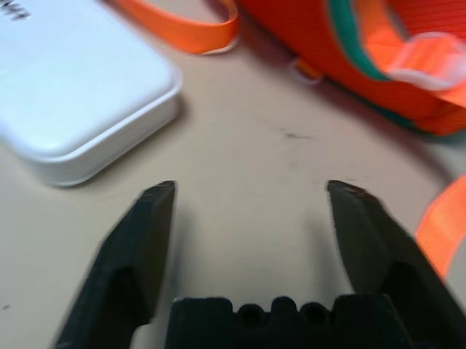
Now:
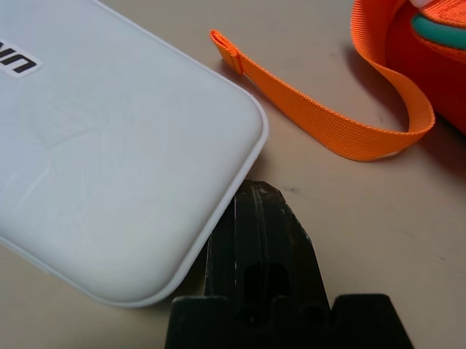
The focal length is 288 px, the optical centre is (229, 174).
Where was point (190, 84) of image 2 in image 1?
out of view
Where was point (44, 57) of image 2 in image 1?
out of view
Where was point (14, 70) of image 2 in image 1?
out of view
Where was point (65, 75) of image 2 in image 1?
out of view
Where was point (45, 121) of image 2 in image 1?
out of view
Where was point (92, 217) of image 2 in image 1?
out of view
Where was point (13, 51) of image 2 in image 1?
out of view
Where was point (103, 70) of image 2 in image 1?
out of view
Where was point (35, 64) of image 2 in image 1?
out of view
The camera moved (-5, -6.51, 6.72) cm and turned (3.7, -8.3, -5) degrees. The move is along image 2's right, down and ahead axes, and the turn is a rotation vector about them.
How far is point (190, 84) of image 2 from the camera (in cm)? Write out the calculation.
Match in image 1: out of view, so can't triangulate
Estimated depth ~ 11.8 cm
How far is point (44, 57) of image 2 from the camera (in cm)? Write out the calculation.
Match in image 1: out of view, so can't triangulate
Estimated depth ~ 11.2 cm
